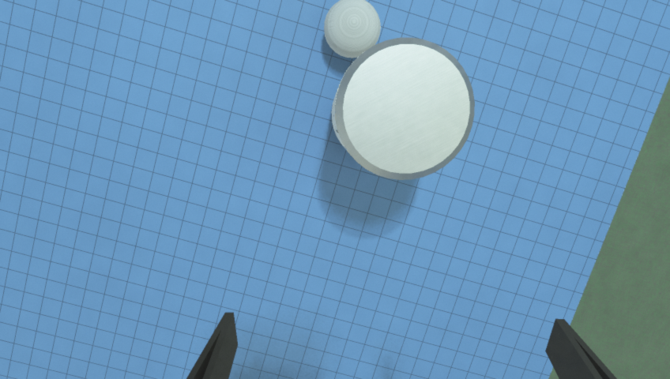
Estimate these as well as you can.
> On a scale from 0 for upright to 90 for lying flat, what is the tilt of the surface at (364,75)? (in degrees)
90
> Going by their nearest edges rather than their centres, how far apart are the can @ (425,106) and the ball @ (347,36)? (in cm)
0.7
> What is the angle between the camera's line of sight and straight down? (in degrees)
9
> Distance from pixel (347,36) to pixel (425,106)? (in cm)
9.5
